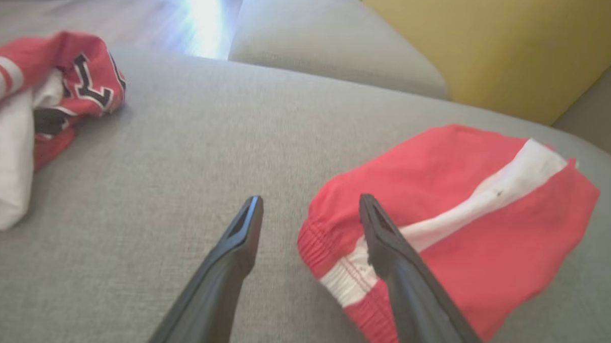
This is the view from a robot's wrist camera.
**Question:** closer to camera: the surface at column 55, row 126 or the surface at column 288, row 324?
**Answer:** The surface at column 288, row 324

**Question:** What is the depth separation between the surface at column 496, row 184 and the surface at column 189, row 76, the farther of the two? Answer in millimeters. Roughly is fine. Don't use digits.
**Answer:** One hundred thirty millimetres

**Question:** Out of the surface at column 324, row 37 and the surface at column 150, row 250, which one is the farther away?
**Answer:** The surface at column 324, row 37

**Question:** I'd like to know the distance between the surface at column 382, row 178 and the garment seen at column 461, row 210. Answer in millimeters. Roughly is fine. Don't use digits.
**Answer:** Fifty-two millimetres

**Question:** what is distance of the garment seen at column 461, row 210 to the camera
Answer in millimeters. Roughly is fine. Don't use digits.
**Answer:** One hundred fifty millimetres

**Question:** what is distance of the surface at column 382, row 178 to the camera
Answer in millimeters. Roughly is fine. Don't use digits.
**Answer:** One hundred sixty-four millimetres

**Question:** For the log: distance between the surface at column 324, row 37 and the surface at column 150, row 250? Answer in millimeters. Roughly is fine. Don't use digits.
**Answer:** Five hundred ninety-two millimetres

